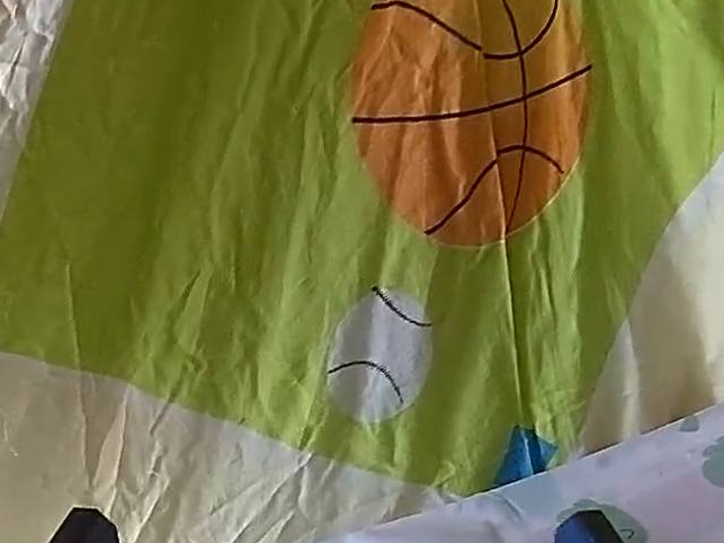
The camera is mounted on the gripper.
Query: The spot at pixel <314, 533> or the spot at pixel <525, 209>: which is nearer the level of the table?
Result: The spot at pixel <314, 533> is lower.
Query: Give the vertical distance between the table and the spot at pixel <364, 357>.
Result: It's 9.8 centimetres up.
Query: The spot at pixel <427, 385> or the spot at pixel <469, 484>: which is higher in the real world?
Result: The spot at pixel <427, 385> is higher.
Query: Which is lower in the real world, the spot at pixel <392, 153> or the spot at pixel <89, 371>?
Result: It's the spot at pixel <89, 371>.
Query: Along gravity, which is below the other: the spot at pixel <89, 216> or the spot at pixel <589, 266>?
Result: It's the spot at pixel <589, 266>.
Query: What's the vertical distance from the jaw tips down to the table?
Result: I'd estimate 14.7 centimetres.
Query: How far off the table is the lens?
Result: The camera is at 21.7 centimetres.
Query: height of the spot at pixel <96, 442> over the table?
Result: Its height is 9.6 centimetres.
